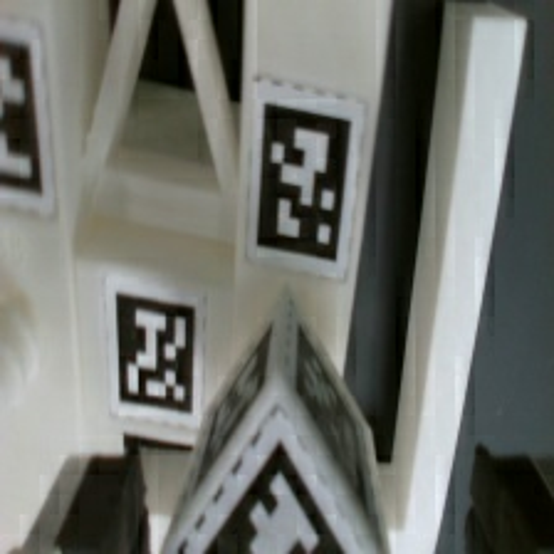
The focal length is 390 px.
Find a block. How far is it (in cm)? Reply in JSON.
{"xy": [283, 461], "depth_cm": 6.6}
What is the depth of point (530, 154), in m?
0.192
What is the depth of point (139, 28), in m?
0.091
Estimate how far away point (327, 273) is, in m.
0.095
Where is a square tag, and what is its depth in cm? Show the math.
Position in the image: (307, 152)
Edges: (253, 174), (354, 183)
Span in the image = √((354 - 253)² + (183 - 174)²) = 101 px
Physical span ≈ 2.3 cm
Distance = focal length × physical span / span in the image = 390 × 2.3 / 101 = 8.9 cm
